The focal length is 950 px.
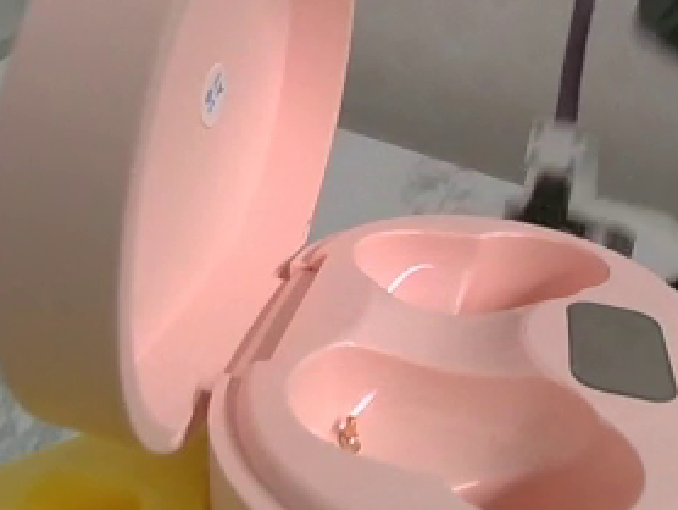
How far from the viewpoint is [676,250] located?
0.310 meters

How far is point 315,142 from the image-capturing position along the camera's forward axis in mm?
102

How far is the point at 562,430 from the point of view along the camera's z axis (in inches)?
2.74

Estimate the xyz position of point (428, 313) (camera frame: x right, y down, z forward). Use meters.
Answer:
(0.008, 0.005, 0.082)

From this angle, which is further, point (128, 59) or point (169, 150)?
point (169, 150)

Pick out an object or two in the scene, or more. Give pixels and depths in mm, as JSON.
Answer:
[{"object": "open pink case", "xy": [457, 408], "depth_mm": 73}]

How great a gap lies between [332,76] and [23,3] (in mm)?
801

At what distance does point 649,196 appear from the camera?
0.731 metres

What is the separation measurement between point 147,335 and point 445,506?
27 millimetres

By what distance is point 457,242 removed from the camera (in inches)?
3.90

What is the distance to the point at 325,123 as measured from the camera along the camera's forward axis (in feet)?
0.334

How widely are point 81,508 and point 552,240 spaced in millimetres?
51

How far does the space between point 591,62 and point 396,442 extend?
66.2cm

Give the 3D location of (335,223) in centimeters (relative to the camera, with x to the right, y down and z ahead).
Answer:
(-0.1, -2.2, 64.6)

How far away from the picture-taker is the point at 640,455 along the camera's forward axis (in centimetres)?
6.3

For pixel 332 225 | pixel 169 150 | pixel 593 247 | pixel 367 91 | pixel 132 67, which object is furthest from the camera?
pixel 367 91

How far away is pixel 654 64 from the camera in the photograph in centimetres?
66.7
